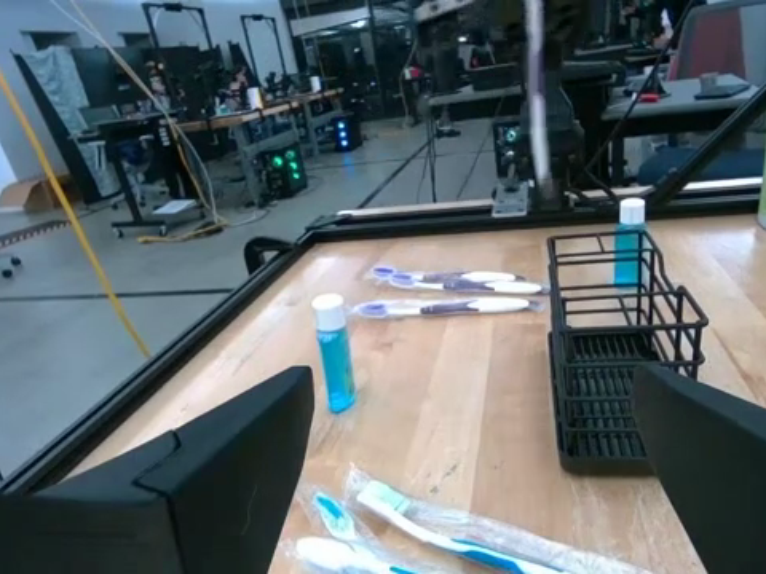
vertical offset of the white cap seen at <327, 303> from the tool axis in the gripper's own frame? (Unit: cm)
8.5cm down.
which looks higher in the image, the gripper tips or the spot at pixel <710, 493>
The gripper tips.
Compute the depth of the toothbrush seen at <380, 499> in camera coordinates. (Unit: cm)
31.4cm.
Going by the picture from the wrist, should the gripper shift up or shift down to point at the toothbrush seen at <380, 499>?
Down.
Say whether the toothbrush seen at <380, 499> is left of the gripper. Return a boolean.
True
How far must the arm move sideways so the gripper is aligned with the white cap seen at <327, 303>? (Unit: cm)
8.2cm to the left.
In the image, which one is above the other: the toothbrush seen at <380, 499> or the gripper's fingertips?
The gripper's fingertips.
